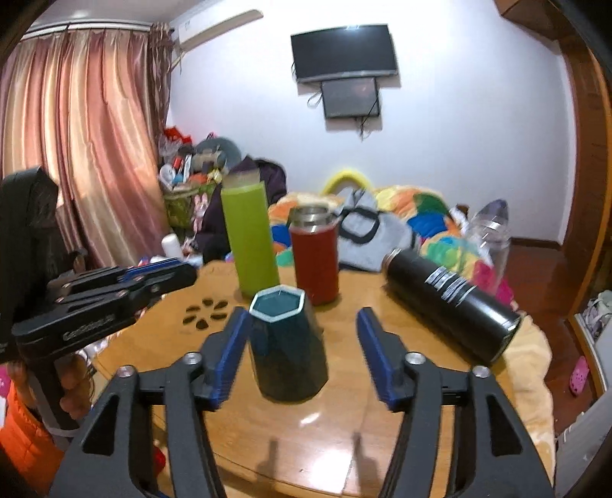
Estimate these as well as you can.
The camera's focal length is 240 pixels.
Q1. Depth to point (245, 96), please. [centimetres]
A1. 161 centimetres

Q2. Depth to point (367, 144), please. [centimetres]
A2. 155 centimetres

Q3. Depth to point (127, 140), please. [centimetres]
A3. 139 centimetres

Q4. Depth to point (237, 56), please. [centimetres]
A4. 143 centimetres

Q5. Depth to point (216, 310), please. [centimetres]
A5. 33 centimetres

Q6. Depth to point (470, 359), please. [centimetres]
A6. 19 centimetres

